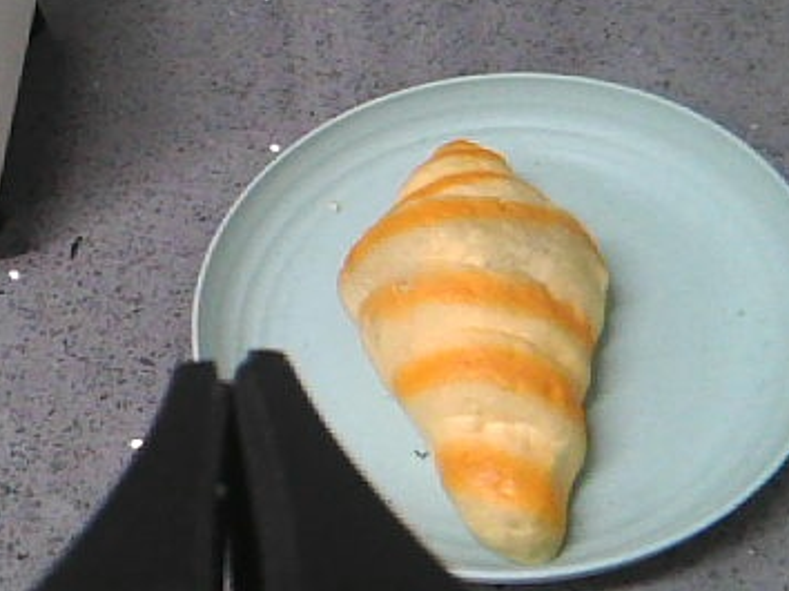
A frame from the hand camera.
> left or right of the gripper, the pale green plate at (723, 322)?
right
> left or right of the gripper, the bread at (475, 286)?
right
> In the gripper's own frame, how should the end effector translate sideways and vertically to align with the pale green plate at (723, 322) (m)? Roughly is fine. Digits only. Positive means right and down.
0.16, 0.10
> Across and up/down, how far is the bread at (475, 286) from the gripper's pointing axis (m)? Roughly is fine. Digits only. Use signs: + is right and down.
0.07, 0.09
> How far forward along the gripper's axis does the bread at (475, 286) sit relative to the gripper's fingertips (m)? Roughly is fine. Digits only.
0.19
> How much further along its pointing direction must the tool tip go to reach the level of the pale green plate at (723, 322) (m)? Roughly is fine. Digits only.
0.20
